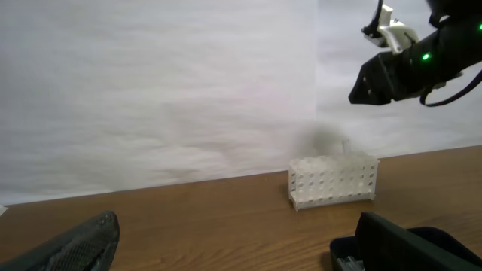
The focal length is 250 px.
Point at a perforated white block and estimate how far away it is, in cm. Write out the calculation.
Location: (332, 180)
Edge pixels: (289, 185), (377, 173)
Size in pixels = √((377 − 289)² + (185 − 173)²) = 89 px
Physical size ≈ 18.7 cm
Distance from the camera = focal length × physical size ÷ size in pixels = 250 × 18.7 ÷ 89 = 52.5 cm
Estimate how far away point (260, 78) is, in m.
0.597
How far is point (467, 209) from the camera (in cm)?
47.8
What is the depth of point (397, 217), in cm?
47.2
